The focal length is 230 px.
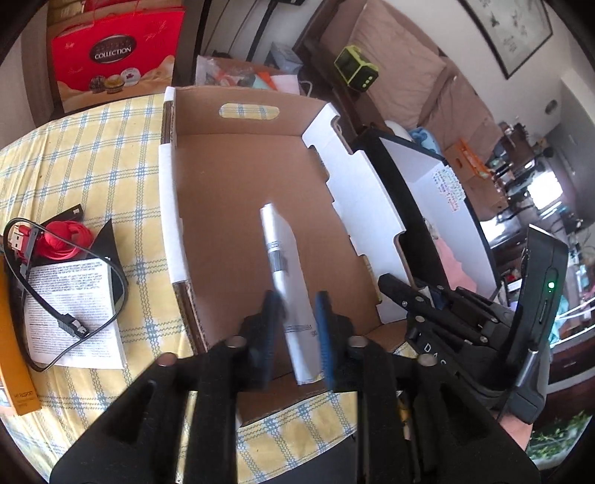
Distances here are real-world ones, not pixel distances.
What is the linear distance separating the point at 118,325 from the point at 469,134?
1811mm

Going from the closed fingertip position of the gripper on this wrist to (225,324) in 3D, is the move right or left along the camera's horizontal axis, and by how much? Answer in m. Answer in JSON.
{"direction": "left", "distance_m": 0.050}

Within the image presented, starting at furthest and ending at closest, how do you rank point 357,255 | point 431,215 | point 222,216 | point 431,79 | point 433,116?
point 433,116 > point 431,79 > point 431,215 > point 357,255 > point 222,216

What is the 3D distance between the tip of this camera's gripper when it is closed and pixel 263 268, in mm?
62

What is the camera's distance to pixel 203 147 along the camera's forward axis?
0.206 m

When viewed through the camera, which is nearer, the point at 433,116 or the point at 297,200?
the point at 297,200

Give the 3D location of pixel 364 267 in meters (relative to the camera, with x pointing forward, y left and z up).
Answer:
(0.230, -0.071, -0.029)

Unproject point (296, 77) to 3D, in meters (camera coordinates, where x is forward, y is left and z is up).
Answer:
(0.630, -0.003, 0.543)

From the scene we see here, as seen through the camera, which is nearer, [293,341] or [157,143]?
[293,341]

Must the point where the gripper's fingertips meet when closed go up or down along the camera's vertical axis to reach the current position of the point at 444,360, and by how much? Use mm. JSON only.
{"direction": "down", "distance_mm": 35}

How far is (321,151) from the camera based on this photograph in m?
0.254

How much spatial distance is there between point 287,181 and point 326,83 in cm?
52.0

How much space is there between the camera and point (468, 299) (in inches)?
6.39

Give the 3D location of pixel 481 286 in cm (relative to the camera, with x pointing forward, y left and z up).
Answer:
(37.1, -40.2, -10.1)

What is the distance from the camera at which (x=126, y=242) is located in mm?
146

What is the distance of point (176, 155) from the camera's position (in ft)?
0.621

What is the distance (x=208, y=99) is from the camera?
6.95 inches

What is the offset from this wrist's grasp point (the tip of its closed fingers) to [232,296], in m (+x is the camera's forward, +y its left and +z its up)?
(0.034, 0.047, -0.008)

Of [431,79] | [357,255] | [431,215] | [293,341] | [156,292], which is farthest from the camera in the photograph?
[431,79]

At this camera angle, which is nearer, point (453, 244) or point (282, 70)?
point (453, 244)

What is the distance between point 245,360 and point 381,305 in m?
0.172

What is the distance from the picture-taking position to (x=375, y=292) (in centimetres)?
22.5

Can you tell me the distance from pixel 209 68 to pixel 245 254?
0.590 metres

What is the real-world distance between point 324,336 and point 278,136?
0.787ft

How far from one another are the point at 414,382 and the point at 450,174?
1.780 ft

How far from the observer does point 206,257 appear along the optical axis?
168 millimetres

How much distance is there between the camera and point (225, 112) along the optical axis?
20.3 cm
